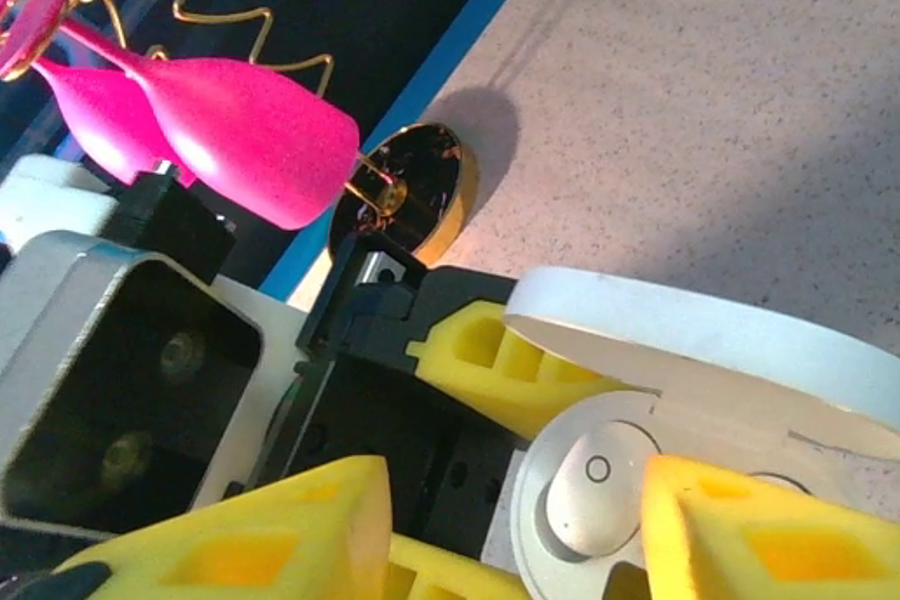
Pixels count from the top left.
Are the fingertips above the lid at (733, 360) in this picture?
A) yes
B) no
B

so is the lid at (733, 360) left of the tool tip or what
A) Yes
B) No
B

